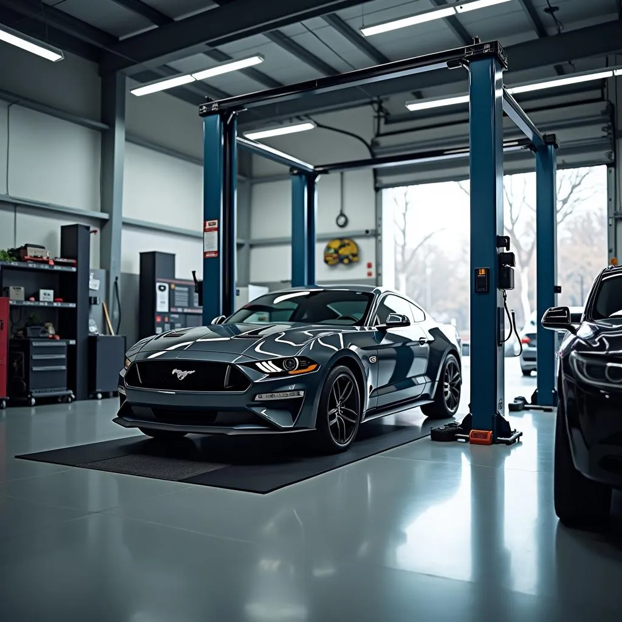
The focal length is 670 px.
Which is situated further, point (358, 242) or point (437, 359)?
point (358, 242)

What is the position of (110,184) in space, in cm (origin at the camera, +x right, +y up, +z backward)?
(-353, 224, -1187)

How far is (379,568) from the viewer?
2.56 metres

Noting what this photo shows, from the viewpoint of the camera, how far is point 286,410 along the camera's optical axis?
4473mm

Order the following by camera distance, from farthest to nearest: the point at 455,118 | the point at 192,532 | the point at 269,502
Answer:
1. the point at 455,118
2. the point at 269,502
3. the point at 192,532

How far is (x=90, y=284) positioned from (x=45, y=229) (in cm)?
130

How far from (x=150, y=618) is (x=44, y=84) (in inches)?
433

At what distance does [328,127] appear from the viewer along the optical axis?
49.2 feet

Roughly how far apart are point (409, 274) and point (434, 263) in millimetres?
1536

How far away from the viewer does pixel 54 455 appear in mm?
4949

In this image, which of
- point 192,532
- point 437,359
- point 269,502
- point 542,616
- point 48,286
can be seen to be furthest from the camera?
point 48,286

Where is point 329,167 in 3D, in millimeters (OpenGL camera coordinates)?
(263, 2033, -9555)

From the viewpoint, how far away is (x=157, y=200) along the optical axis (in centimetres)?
1353

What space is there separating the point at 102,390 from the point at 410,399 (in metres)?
5.38

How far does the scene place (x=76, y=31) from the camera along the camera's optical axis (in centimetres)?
1085

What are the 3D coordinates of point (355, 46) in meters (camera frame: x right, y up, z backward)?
(0.78, 4.64, -11.80)

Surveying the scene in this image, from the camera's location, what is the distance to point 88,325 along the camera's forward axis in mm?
9961

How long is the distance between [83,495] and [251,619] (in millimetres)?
1896

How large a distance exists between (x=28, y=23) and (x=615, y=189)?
10227 millimetres

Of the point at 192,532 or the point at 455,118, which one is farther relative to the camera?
the point at 455,118

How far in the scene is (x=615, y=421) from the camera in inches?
101

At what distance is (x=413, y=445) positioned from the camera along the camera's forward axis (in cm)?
541

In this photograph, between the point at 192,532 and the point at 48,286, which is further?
the point at 48,286
